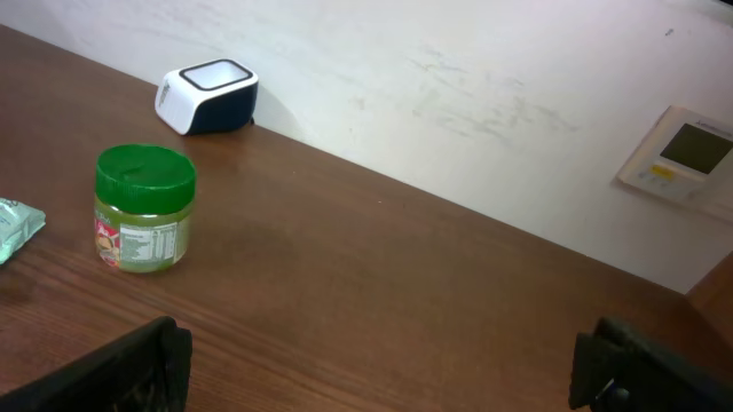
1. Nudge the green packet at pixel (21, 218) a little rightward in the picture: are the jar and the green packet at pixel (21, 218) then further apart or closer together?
closer together
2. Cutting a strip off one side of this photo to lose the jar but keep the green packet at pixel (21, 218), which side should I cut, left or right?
right
